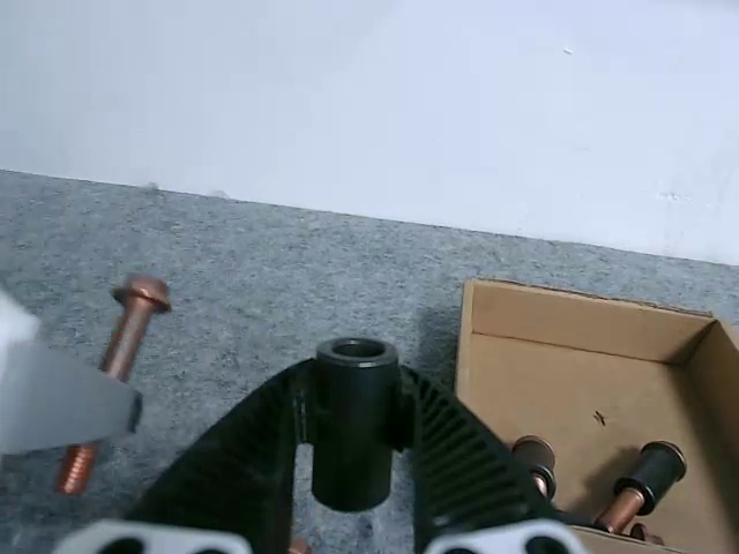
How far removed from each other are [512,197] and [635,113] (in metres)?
0.11

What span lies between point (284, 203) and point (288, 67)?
0.383 ft

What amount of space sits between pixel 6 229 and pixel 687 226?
21.57 inches

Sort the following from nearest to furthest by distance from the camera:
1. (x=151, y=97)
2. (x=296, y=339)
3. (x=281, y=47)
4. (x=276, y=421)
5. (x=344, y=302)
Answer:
(x=276, y=421) → (x=296, y=339) → (x=344, y=302) → (x=281, y=47) → (x=151, y=97)

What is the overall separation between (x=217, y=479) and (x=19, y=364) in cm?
5.0

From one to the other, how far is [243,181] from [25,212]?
0.559 feet

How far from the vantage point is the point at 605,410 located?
0.29 metres

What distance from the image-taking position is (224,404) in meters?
0.27

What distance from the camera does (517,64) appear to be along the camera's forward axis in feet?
1.28

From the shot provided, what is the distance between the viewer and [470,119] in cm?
41.6

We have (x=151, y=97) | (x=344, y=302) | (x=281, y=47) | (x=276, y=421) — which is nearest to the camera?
(x=276, y=421)

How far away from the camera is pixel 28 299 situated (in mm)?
325

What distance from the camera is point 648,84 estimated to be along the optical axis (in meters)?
0.39

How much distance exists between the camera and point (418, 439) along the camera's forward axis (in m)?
0.10

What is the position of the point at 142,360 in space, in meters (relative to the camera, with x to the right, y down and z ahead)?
(-0.134, 0.046, 0.291)

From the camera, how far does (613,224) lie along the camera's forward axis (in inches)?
17.84

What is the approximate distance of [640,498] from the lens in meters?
0.22

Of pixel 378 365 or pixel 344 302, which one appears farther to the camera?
pixel 344 302

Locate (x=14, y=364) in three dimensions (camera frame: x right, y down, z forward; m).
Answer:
(-0.070, 0.017, 0.100)

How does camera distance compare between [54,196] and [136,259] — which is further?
[54,196]

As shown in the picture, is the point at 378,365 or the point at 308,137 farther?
the point at 308,137

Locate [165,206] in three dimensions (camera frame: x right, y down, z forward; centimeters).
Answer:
(-18.6, -6.1, 44.8)

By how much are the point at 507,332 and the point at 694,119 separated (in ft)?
0.77
